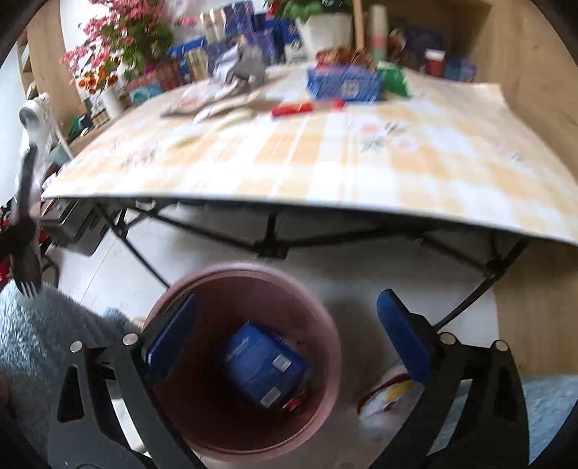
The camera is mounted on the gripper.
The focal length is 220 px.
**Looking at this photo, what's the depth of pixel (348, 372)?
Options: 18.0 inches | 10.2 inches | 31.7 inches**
18.0 inches

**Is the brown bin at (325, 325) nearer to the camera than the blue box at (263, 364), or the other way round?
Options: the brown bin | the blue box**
the brown bin

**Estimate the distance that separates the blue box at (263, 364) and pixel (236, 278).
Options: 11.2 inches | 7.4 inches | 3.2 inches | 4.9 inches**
7.4 inches

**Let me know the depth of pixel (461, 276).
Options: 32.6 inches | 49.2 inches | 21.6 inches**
21.6 inches

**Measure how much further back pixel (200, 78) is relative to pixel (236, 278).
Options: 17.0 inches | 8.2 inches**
17.0 inches

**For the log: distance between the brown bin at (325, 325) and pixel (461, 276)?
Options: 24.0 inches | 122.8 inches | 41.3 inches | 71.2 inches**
24.0 inches

